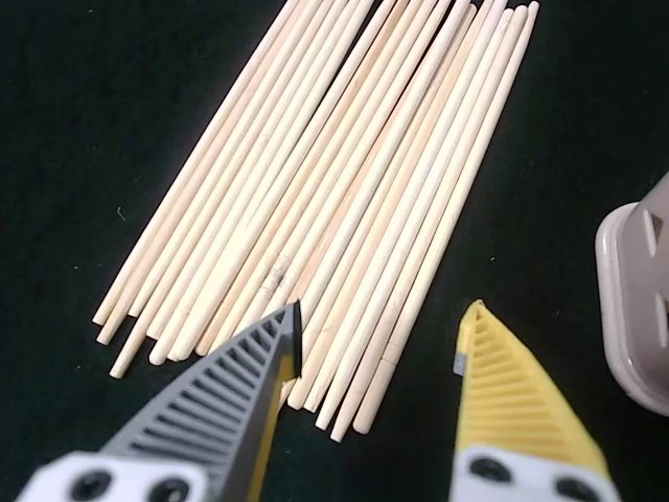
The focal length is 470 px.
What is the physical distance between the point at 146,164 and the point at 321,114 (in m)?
0.075

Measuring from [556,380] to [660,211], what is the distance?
0.060 metres

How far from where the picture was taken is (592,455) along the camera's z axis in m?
0.080

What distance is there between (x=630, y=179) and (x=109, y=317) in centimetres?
19.8

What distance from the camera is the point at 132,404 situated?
0.533ft

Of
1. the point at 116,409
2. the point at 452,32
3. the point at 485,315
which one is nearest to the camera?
the point at 485,315

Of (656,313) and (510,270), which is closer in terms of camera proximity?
(656,313)

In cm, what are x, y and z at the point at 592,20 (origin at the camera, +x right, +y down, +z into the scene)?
(11.6, -9.6, 20.3)

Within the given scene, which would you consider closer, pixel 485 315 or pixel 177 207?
pixel 485 315

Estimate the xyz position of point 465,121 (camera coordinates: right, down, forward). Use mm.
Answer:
(57, -49, 187)

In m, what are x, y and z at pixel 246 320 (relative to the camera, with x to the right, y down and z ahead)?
(-0.027, 0.026, 0.166)

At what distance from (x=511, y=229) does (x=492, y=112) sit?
4.9 cm

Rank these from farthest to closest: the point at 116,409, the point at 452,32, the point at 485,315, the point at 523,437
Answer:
the point at 452,32 → the point at 116,409 → the point at 485,315 → the point at 523,437

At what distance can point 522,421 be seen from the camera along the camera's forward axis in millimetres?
90

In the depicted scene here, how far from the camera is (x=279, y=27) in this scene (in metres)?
0.216

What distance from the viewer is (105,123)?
20.7 centimetres

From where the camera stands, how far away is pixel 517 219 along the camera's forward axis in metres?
0.174

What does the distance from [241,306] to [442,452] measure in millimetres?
81

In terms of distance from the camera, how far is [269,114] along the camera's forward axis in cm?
19.8

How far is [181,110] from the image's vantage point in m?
0.206

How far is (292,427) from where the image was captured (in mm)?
155

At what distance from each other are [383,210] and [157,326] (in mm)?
92

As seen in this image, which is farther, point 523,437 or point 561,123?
point 561,123
